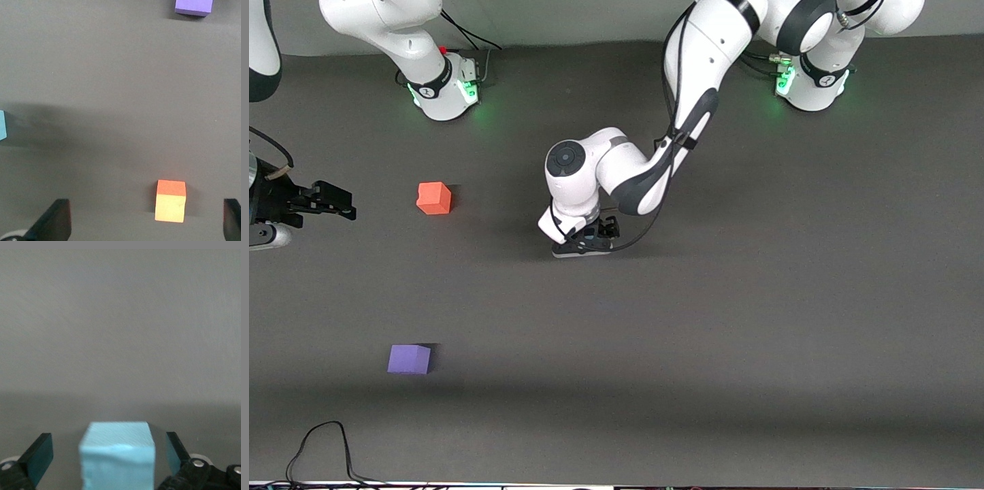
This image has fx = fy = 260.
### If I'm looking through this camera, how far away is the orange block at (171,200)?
0.525 m.

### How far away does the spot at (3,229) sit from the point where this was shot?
0.690 m.

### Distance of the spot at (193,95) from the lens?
0.520 m.

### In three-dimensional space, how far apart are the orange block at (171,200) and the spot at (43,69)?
0.377 m.

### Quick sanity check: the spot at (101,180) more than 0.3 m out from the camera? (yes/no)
Yes.

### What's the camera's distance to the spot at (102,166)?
0.598 m.

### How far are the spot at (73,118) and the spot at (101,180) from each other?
0.153 m.

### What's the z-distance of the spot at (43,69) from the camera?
0.567 m.

